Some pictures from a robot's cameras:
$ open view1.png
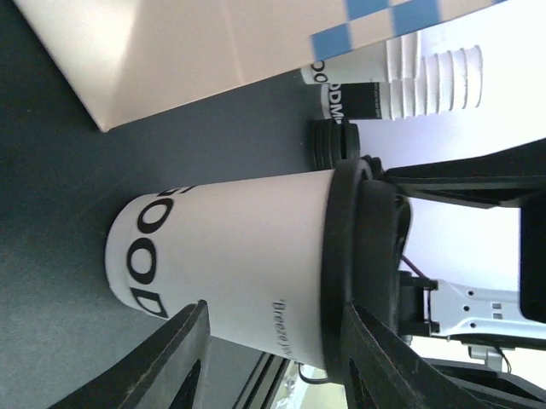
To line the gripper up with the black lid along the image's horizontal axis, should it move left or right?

Right

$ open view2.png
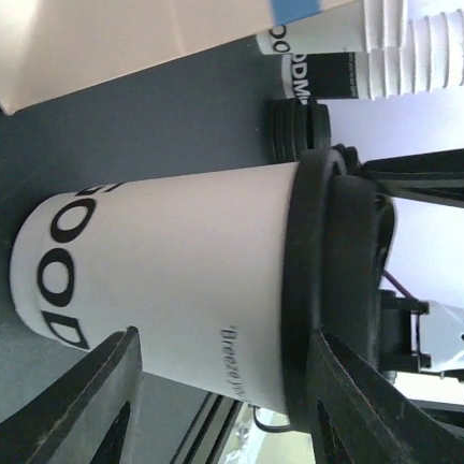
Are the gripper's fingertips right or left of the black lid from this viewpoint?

Left

